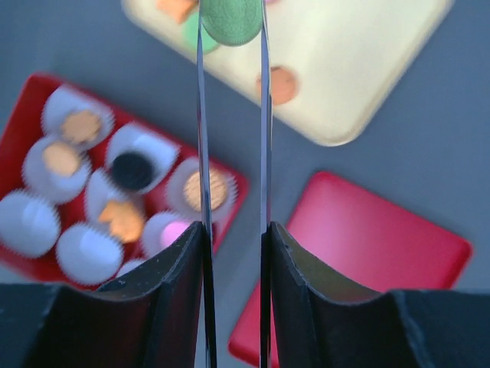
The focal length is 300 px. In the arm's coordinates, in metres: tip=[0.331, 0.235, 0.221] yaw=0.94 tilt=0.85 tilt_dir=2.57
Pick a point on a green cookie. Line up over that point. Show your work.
Green cookie: pixel (230, 19)
Where the gripper would land: (250, 199)
Error right in the image ≈ -0.011 m
Error up in the image ≈ 0.128 m
Image right, in the arm's axes = (cos(yaw), sin(yaw)) = (cos(0.94), sin(0.94)) = (0.590, 0.808)
Image up, in the arm's axes = (-sin(yaw), cos(yaw)) = (-0.808, 0.590)
Move = error right · image right + error up · image up = -0.011 · (0.590, 0.808) + 0.128 · (-0.808, 0.590) = (-0.110, 0.067) m
Target = tip + move = (0.331, 0.235) + (-0.110, 0.067) = (0.221, 0.302) m
Length of the move = √((-0.110)² + 0.067²) = 0.129 m
Lined up to begin with (within 0.02 m)? 0.129 ≥ 0.02, so no
